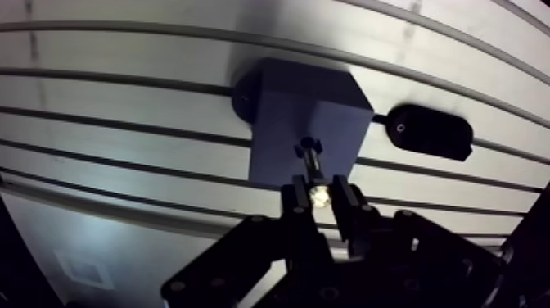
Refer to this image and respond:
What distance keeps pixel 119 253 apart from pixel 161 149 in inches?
7.74

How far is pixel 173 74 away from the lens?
0.847ft

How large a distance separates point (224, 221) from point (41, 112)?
0.819 ft

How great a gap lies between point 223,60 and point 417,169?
234 mm

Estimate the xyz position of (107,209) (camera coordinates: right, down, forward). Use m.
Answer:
(-0.195, 0.065, 0.356)

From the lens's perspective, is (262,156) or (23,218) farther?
(23,218)

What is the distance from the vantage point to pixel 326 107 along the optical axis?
0.20m

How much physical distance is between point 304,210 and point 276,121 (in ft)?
0.28

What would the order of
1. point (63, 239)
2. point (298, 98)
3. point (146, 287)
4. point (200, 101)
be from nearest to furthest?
1. point (298, 98)
2. point (200, 101)
3. point (63, 239)
4. point (146, 287)

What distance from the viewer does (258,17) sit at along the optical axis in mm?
229

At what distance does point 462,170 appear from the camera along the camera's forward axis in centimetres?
31.3

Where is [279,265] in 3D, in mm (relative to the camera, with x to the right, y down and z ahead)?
(22, 143, 398)

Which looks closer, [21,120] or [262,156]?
[262,156]

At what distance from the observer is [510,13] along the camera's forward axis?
20.5cm

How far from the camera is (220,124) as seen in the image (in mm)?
288

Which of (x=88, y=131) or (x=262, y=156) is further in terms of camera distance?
(x=88, y=131)

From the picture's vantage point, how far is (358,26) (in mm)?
230

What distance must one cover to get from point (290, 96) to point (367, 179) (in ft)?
0.56

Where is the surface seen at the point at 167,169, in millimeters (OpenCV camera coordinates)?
(-103, 13, 326)

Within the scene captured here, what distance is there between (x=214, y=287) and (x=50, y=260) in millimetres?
501

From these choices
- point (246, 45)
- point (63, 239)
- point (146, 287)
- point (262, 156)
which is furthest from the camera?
point (146, 287)

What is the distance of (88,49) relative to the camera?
0.24 metres

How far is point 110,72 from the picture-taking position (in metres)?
0.26
